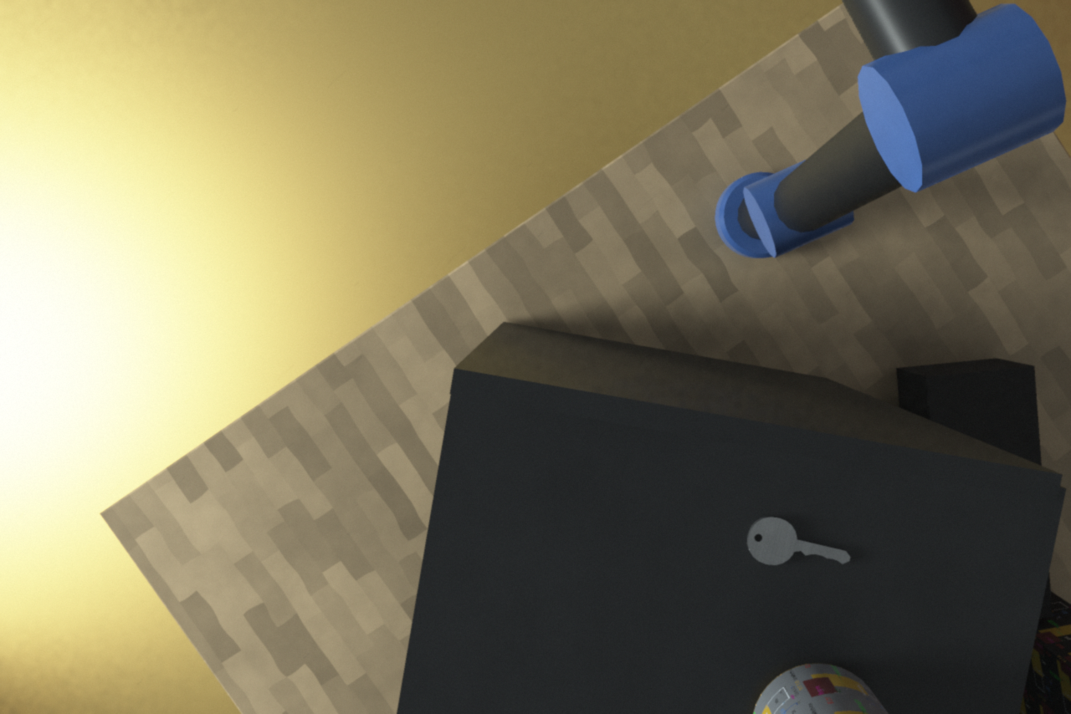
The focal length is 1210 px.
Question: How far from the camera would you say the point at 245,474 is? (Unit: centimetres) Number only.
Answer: 115.6

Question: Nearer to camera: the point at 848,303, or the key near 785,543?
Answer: key near 785,543

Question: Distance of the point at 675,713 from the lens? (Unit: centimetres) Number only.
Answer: 61.7

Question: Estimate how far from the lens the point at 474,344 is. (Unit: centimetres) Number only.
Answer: 114.2

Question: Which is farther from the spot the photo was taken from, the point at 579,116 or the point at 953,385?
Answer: point at 579,116

